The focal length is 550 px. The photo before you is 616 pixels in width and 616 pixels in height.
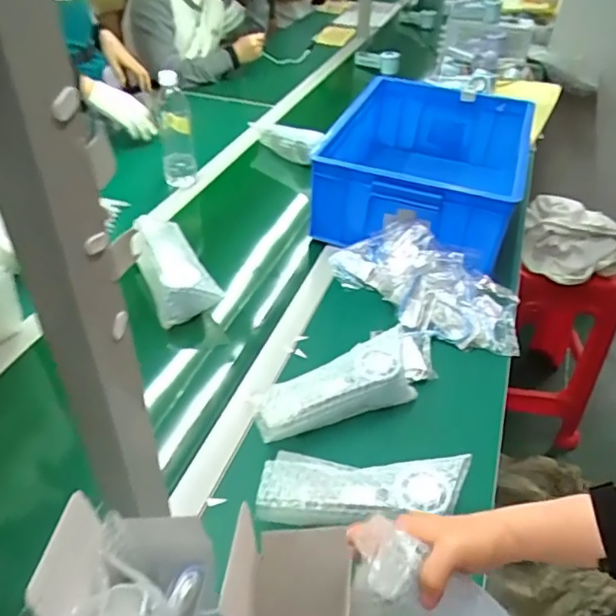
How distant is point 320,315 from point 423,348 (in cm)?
16.7

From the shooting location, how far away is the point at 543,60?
1.711m

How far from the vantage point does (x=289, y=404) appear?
65.3cm

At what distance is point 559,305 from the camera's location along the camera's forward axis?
131.7 cm

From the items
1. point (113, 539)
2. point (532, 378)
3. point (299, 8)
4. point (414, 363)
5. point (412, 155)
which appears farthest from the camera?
point (299, 8)

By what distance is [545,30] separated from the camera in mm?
1707

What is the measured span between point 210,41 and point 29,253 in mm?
1627

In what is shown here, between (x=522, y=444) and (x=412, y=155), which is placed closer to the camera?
(x=412, y=155)

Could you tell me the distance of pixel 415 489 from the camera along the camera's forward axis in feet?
1.852

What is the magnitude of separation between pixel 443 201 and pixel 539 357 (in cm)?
112.4

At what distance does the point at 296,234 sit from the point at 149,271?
10.85 inches

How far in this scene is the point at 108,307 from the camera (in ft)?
1.130

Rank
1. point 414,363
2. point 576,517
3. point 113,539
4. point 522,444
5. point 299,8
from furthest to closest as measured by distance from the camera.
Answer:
point 299,8, point 522,444, point 414,363, point 576,517, point 113,539

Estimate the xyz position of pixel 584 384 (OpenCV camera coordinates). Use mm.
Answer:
(738, 204, 1472)

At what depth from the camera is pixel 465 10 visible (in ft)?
5.082

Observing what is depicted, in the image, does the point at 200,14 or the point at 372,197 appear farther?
the point at 200,14

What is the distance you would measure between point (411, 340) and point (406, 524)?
391 millimetres

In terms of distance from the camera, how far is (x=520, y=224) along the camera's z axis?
1353mm

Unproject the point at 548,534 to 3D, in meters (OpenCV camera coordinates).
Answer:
(0.178, 0.168, 0.408)

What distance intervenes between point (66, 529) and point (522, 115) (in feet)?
3.595

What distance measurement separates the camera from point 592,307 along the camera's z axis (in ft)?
4.344

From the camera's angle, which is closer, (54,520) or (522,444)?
(54,520)

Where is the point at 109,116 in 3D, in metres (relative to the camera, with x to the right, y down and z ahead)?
(-0.434, -0.419, 1.206)
